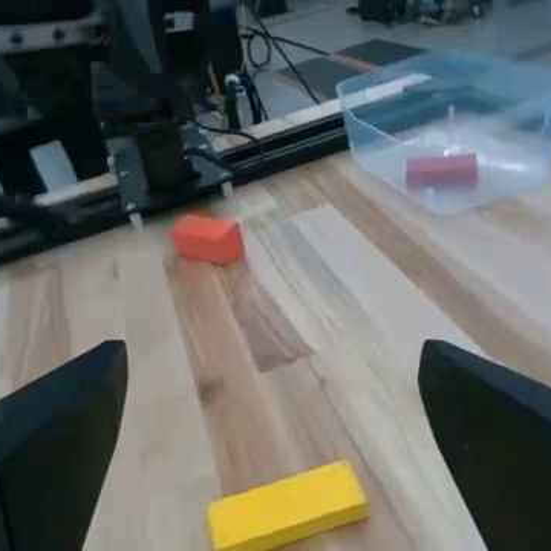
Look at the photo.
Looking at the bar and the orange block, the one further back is the orange block.
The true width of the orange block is 4.1 centimetres.
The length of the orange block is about 6.9 centimetres.
